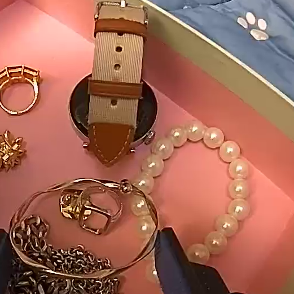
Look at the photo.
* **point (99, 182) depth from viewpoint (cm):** 15
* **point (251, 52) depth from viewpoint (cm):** 19
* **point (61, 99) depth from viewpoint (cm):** 16
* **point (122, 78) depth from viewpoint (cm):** 11
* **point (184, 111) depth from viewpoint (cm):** 17
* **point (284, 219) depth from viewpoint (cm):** 15
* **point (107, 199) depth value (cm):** 14
